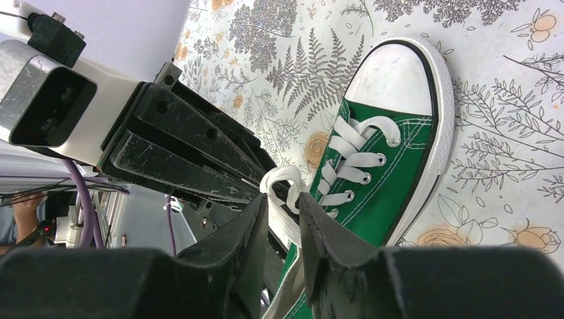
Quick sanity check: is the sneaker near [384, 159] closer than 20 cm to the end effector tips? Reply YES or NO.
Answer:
YES
